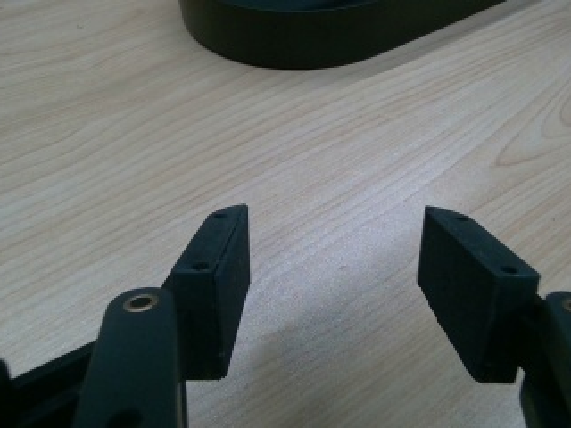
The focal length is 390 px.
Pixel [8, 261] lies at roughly 0.144 metres from the camera.
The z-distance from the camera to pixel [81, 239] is 0.148 metres.
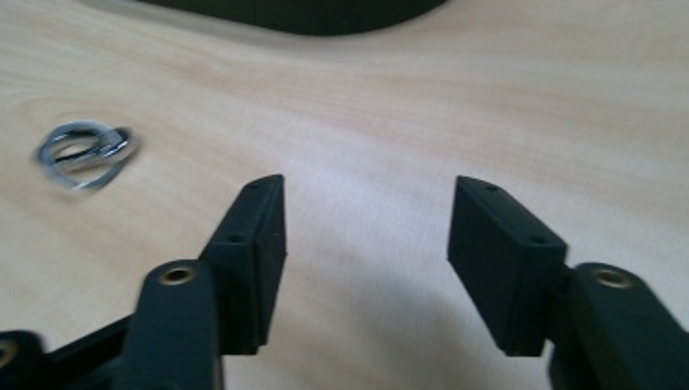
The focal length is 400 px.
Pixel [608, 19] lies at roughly 0.180 metres from the camera.
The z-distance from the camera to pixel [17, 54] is 0.239 metres.
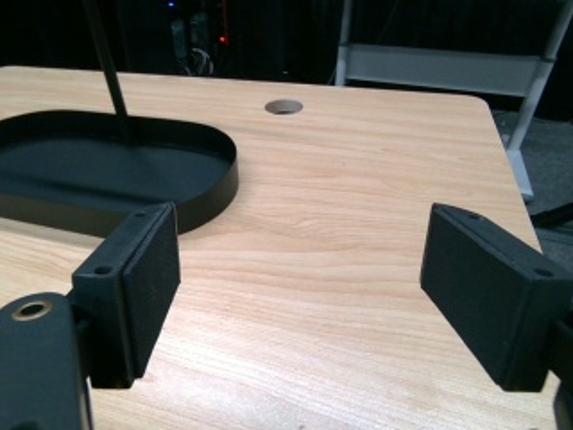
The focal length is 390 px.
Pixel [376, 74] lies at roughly 1.337 metres from the camera.
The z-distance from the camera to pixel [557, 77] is 1.909 metres.
